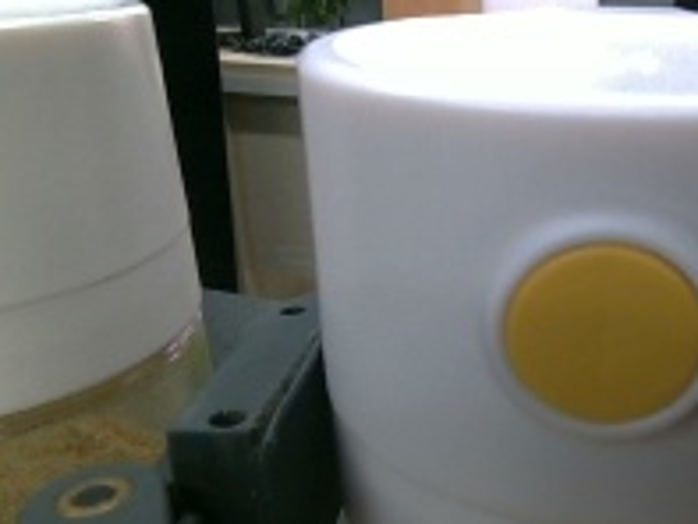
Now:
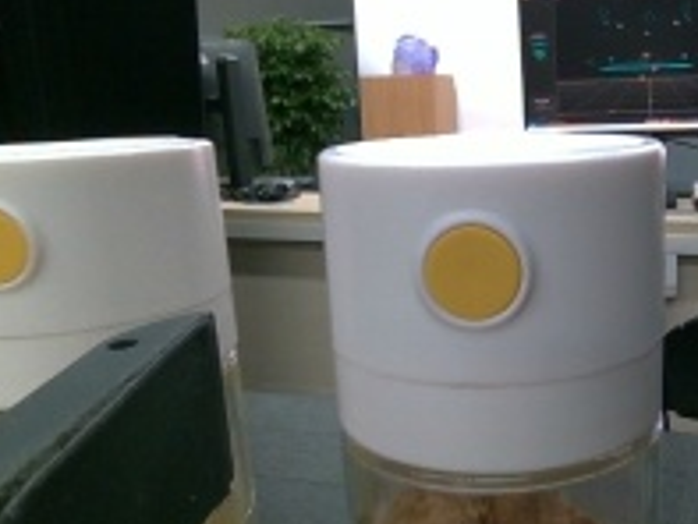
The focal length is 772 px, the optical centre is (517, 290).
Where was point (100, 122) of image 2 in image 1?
out of view
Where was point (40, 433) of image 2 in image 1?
on the gripper
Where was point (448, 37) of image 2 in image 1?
out of view
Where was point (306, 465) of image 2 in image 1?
hidden
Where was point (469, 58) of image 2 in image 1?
out of view
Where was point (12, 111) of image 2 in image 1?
out of view
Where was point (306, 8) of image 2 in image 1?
out of view
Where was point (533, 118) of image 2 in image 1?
out of view
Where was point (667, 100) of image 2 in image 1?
out of view
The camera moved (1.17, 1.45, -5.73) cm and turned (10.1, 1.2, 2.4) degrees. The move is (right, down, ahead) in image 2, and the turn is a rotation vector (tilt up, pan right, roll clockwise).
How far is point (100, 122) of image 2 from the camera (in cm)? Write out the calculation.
Match in image 1: out of view, so can't triangulate
Estimated depth ≈ 138.5 cm
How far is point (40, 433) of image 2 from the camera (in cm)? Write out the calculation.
Match in image 1: it moves with the camera, so can't triangulate
Estimated depth ≈ 6.6 cm
